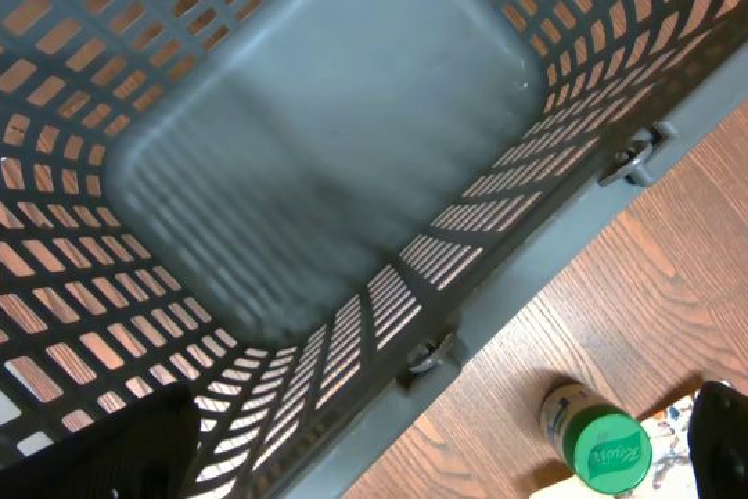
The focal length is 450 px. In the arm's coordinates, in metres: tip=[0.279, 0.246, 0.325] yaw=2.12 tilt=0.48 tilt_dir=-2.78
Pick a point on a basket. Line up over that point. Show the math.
Basket: at (297, 180)
Where the gripper would land: (405, 370)
Error right in the picture ≈ -0.079 m
Error up in the picture ≈ 0.097 m
Picture right, in the arm's axes = (cos(yaw), sin(yaw)) = (cos(2.12), sin(2.12)) = (-0.522, 0.853)
Picture up, in the arm's axes = (-sin(yaw), cos(yaw)) = (-0.853, -0.522)
Move = error right × picture right + error up × picture up = -0.079 × (-0.522, 0.853) + 0.097 × (-0.853, -0.522) = (-0.042, -0.118) m
Target = tip + move = (0.279, 0.246) + (-0.042, -0.118) = (0.237, 0.128) m
Distance to move = √((-0.042)² + (-0.118)²) = 0.125 m
Lined up to begin with (within 0.02 m)? 0.125 ≥ 0.02, so no
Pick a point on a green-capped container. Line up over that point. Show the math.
Green-capped container: at (599, 437)
Where the gripper would land: (405, 370)
Error right in the picture ≈ 0.170 m
Error up in the picture ≈ -0.110 m
Picture right, in the arm's axes = (cos(yaw), sin(yaw)) = (cos(2.12), sin(2.12)) = (-0.522, 0.853)
Picture up, in the arm's axes = (-sin(yaw), cos(yaw)) = (-0.853, -0.522)
Move = error right × picture right + error up × picture up = 0.170 × (-0.522, 0.853) + (-0.110) × (-0.853, -0.522) = (0.005, 0.202) m
Target = tip + move = (0.279, 0.246) + (0.005, 0.202) = (0.284, 0.448) m
Distance to move = √(0.005² + 0.202²) = 0.202 m
Lined up to begin with (within 0.02 m)? 0.202 ≥ 0.02, so no
